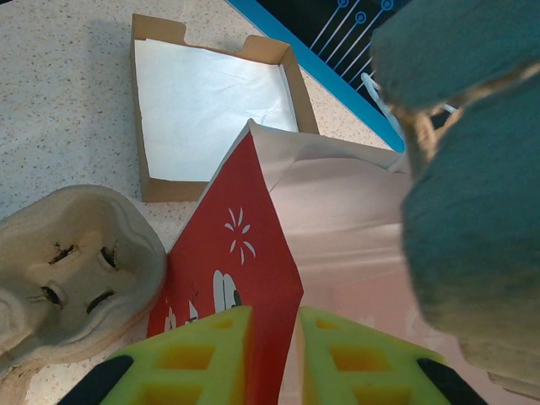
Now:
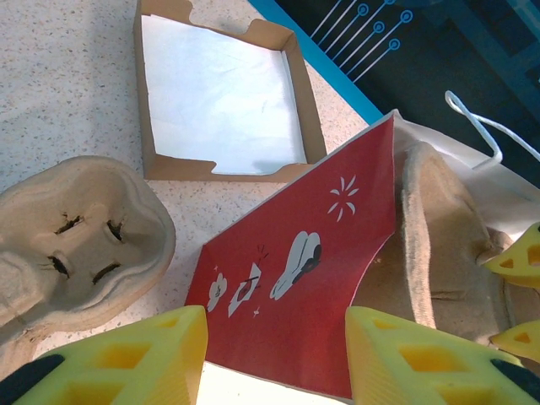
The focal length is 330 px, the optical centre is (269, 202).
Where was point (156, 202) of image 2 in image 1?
[146, 228]
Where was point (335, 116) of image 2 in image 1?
[338, 127]
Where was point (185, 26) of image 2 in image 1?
[180, 48]
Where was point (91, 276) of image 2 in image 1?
[85, 305]
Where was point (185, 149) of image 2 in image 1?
[182, 170]
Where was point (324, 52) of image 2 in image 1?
[325, 62]
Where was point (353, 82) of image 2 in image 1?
[356, 90]
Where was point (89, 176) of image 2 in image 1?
[79, 206]
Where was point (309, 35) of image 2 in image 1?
[308, 47]
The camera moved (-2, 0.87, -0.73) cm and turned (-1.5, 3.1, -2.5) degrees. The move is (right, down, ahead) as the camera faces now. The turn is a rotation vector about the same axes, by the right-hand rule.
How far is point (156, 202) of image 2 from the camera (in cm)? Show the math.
In image 1: (146, 228)
Lens distortion: small
With the camera's turn undone = (146, 228) rotated by (1.5, -3.1, 2.5) degrees = (125, 214)
Disparity in x = 125 - 156 = -31 px
Pixels from centre = 125 - 269 = -144 px
Depth = (focal length * move right - pixels from centre * move ahead) / disparity = (330 * (-2) - (-144) * (-0.73)) / (-31) = (-660 - 105.12) / (-31) = -765.12 / (-31) = 24.7 cm
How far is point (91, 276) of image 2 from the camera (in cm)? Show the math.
In image 1: (85, 305)
Lens distortion: small
With the camera's turn undone = (85, 305) rotated by (1.5, -3.1, 2.5) degrees = (58, 290)
Disparity in x = 58 - 91 = -33 px
Pixels from centre = 58 - 269 = -211 px
Depth = (focal length * move right - pixels from centre * move ahead) / disparity = (330 * (-2) - (-211) * (-0.73)) / (-33) = (-660 - 154.03) / (-33) = -814.03 / (-33) = 24.7 cm
